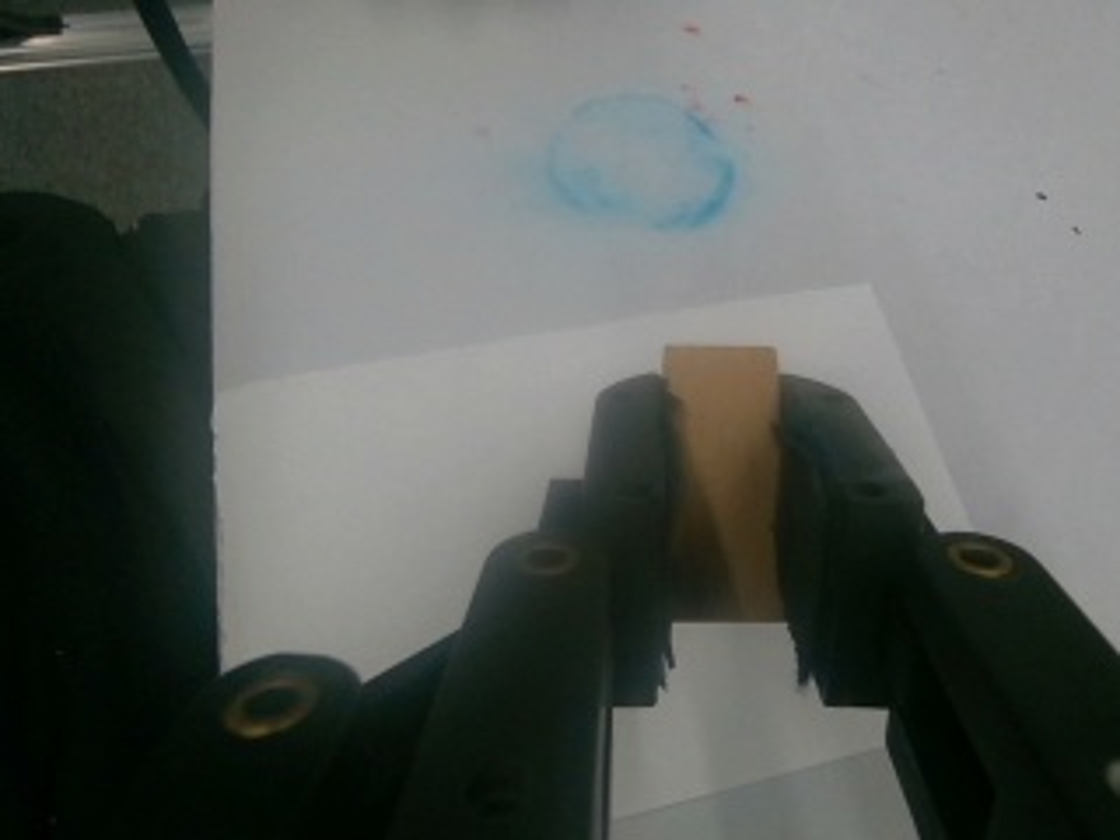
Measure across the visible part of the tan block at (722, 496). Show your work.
True span ≈ 3.7 cm
Edges: (720, 347), (724, 620)
Span in pixels = sqrt((724 - 720)^2 + (620 - 347)^2) = 273 px
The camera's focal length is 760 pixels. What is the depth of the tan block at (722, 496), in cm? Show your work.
Depth = focal length * true span / span in pixels = 760 * 3.7 / 273 = 10.3 cm
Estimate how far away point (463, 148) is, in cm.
19.4
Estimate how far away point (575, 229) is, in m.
0.186
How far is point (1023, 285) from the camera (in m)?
0.190
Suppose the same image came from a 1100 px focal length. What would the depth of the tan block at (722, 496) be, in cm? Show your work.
Depth = focal length * true span / span in pixels = 1100 * 3.7 / 273 = 14.9 cm
